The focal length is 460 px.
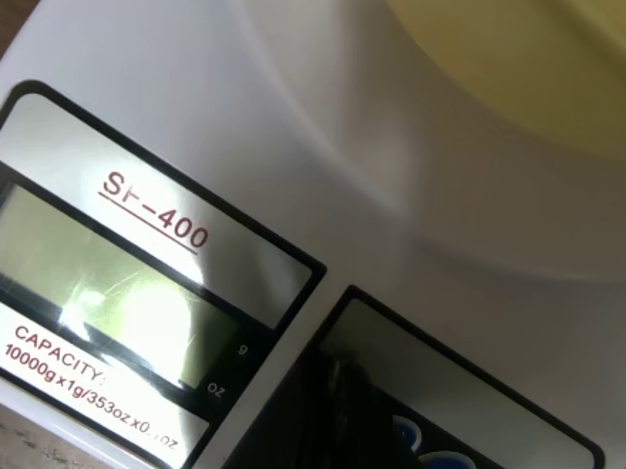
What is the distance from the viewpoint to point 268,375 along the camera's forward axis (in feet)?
0.310

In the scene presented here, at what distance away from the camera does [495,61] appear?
7.9cm

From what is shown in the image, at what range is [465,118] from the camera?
8.0 cm

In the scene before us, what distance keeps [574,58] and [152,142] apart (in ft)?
0.255

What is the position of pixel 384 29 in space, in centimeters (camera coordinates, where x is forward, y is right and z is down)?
(7.8, 1.2, -3.5)

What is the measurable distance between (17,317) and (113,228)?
27mm

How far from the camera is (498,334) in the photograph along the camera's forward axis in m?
0.093

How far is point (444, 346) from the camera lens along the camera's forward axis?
0.093 metres

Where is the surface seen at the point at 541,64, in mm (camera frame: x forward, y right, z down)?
(79, 40, -30)

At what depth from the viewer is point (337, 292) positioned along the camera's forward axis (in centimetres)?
9.2

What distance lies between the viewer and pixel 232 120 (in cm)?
8.7

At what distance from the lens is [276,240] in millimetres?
90

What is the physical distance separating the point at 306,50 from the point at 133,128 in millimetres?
36

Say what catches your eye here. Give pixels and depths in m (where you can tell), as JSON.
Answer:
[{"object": "blue buttons", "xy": [407, 439]}, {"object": "display", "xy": [113, 282], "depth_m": 0.092}]

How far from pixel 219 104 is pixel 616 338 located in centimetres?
9.3
